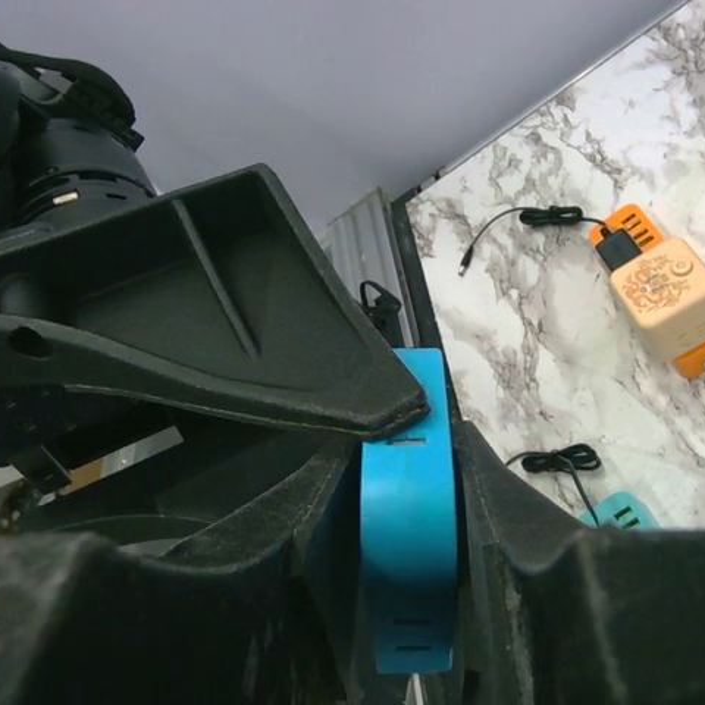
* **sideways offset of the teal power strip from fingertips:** 13.5 cm to the right.
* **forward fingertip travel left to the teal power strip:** 9.2 cm.
